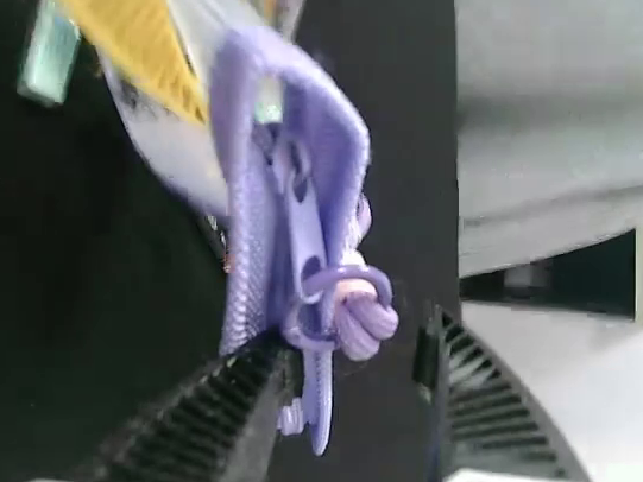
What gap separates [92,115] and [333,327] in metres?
0.214

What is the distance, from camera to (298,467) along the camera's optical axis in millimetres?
378

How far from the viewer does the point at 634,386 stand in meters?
1.546

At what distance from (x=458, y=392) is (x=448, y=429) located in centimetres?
1.3

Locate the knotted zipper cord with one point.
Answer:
(357,309)

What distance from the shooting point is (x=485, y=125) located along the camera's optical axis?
2.339 ft

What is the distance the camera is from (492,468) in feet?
0.302

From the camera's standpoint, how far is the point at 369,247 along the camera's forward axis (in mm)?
445

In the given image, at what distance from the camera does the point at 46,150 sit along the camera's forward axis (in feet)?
0.868

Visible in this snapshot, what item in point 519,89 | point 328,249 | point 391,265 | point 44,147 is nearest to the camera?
point 328,249

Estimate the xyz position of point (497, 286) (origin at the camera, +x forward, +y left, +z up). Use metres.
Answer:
(1.847, -0.607, -0.158)

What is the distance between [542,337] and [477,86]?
4.347 feet

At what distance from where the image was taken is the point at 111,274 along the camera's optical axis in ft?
0.932

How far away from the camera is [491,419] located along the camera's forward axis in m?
0.104

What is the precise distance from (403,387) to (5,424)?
32.1 cm

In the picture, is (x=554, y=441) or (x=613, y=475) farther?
(x=613, y=475)

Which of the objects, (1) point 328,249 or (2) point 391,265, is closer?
(1) point 328,249

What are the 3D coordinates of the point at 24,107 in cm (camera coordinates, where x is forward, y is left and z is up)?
(25.9, 14.0, 6.3)
